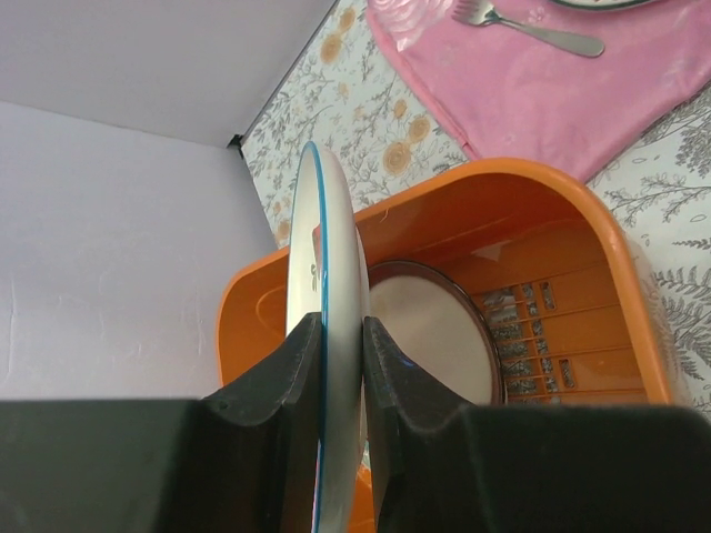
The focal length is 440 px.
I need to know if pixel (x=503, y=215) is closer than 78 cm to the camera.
Yes
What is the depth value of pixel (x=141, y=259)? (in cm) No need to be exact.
55
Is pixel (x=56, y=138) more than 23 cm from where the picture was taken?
Yes
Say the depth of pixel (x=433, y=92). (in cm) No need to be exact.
45
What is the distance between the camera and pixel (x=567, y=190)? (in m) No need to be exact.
0.21
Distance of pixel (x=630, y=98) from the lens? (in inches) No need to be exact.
13
